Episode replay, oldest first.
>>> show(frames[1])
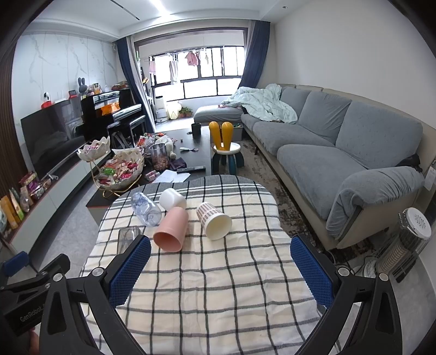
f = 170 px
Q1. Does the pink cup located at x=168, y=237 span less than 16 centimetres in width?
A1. Yes.

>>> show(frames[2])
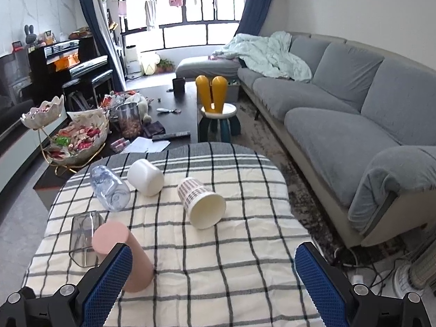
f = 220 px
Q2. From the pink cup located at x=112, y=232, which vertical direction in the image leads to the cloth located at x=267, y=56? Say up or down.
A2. Up.

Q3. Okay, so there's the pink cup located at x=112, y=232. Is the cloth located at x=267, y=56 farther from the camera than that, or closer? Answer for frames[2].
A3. Farther.

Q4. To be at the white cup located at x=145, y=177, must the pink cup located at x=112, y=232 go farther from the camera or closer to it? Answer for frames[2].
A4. Farther.

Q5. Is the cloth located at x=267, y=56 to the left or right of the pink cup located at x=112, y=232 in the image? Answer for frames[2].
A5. Right.

